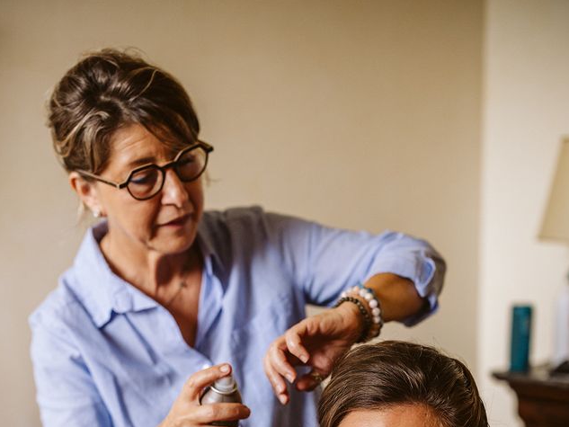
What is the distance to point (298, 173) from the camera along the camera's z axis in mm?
2121

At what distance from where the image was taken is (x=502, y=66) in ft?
9.83

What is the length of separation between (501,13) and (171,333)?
233 centimetres

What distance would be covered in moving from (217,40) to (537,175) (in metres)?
1.70

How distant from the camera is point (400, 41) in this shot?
2.57 meters

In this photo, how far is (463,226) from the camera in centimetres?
298

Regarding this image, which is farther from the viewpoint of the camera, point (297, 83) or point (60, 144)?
point (297, 83)

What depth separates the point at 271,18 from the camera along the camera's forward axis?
6.62 feet

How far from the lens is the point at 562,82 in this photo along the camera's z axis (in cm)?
284

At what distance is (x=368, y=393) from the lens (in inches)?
41.9

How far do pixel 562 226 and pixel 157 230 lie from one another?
5.68 feet

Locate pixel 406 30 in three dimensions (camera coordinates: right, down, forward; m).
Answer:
(0.46, -0.69, 2.60)

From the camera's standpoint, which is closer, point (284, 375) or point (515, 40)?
point (284, 375)

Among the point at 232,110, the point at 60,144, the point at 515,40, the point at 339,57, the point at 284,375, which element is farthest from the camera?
the point at 515,40

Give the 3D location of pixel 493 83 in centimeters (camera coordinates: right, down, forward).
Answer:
(92, -57, 303)

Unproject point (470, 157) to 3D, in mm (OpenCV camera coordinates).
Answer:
(811, -243, 2999)

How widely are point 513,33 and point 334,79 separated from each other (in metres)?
1.12

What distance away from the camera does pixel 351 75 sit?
2336 millimetres

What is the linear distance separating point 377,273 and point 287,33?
1030 mm

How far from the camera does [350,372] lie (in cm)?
112

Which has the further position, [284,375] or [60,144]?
[60,144]

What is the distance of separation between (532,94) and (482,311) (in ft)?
3.21

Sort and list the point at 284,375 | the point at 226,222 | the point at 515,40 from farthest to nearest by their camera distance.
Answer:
the point at 515,40, the point at 226,222, the point at 284,375
